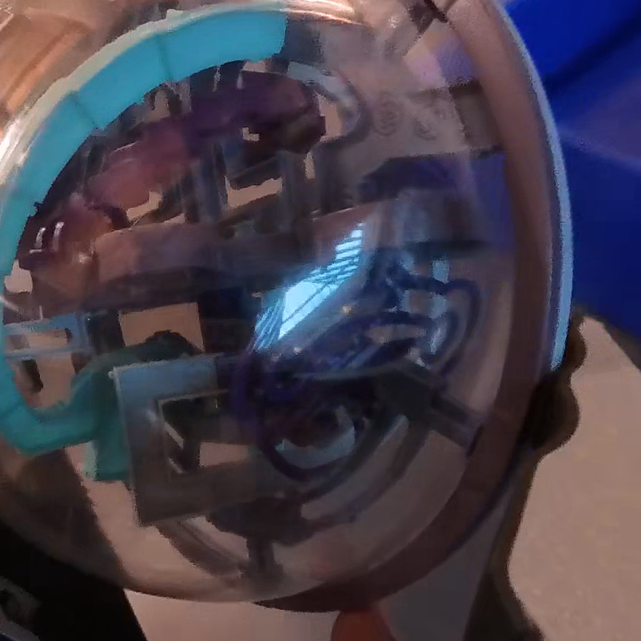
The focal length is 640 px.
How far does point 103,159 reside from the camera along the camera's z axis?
107 mm

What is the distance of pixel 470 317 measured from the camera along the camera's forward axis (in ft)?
0.364

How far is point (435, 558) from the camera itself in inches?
4.61

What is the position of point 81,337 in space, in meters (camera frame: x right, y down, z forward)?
(-0.042, 0.003, 0.106)

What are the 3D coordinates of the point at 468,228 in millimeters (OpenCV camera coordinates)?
(23, -14, 110)

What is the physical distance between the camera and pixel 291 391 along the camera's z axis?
0.358 feet

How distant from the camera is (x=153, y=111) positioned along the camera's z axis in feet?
0.352

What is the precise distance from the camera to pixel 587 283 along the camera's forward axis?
0.860 feet

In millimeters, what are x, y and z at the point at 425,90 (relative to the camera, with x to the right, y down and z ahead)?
(16, -37, 110)

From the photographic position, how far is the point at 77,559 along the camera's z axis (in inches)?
4.38

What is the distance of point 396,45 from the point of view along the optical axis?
111 millimetres

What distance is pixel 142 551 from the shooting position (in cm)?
11.1
